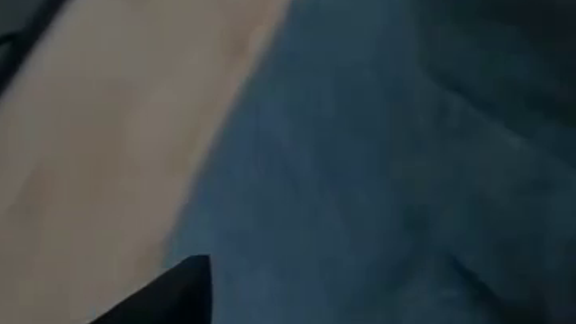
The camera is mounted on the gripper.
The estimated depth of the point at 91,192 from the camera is 32 cm.
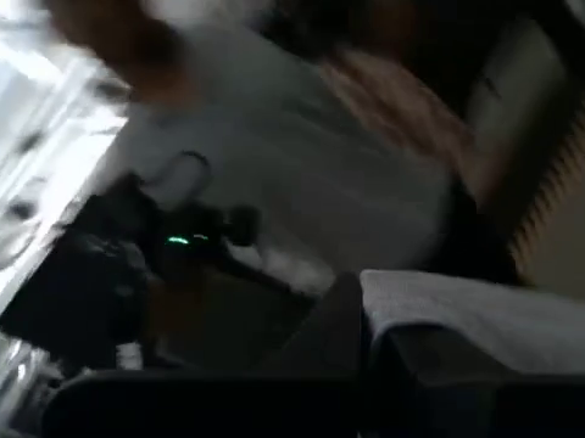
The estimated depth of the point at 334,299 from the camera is 9 cm.
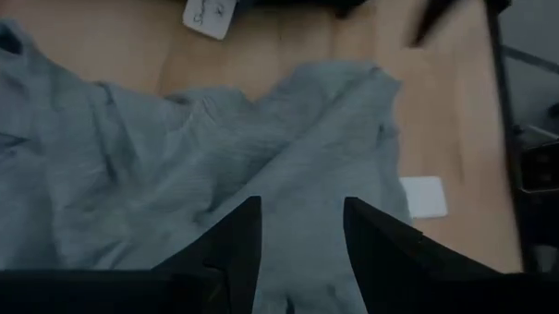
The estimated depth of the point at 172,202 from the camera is 18 cm.
